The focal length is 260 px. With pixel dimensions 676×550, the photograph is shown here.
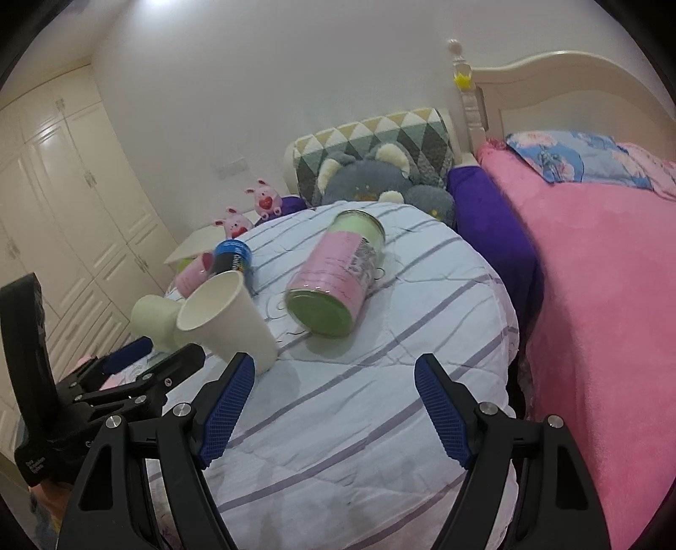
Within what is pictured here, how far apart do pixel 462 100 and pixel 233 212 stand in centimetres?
102.9

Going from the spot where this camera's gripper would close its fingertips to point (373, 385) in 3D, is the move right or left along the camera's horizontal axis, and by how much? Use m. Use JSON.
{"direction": "right", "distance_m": 0.030}

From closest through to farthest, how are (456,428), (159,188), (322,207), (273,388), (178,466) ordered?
(178,466) < (456,428) < (273,388) < (322,207) < (159,188)

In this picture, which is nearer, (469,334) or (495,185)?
(469,334)

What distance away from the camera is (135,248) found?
5.178 feet

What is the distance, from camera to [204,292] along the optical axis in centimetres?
23.4

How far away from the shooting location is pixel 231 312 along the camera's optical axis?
194 mm

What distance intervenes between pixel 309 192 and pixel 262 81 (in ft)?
2.152

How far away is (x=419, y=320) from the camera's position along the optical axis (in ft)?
0.728

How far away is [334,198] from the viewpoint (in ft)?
3.026

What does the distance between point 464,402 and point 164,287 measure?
226.1 centimetres

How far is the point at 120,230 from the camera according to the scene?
1.445 meters

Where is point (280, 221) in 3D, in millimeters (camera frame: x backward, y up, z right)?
(-519, 141, -108)

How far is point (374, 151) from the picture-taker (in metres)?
0.857

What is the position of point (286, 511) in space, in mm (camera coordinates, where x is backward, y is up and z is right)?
(-130, -154, -33)

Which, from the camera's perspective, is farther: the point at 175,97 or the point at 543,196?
the point at 175,97

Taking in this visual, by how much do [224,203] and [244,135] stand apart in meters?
0.515

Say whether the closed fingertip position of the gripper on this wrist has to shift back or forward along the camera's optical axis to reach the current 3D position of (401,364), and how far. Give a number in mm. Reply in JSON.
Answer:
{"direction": "forward", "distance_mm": 67}

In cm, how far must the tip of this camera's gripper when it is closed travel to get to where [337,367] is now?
9.1

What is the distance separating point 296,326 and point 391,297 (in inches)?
4.05

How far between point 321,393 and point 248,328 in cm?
8.1

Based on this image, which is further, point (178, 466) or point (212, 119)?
point (212, 119)

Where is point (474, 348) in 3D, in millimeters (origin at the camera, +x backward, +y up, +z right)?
(-182, -46, 112)

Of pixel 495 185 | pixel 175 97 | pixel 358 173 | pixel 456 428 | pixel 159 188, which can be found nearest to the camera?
pixel 456 428

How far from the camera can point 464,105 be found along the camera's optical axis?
0.785 metres

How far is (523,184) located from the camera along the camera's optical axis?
1.958ft

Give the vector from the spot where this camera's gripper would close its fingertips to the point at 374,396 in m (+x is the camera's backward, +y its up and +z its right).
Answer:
(-0.054, -0.043, 0.029)
